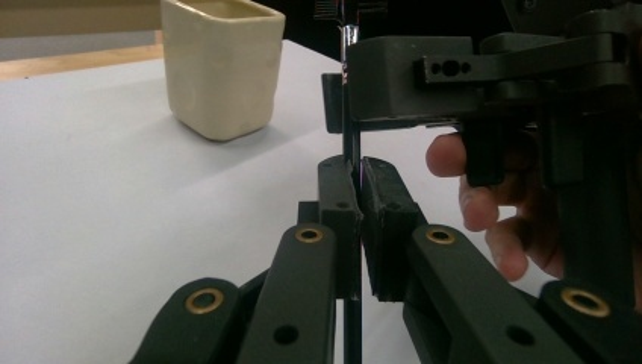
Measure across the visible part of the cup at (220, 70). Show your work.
True span ≈ 9.5 cm
Edges: (165, 70), (277, 70)
Span in pixels = 277 − 165 = 112 px
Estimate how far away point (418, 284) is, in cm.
7.5
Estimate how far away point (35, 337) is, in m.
0.15
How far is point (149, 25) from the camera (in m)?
1.48
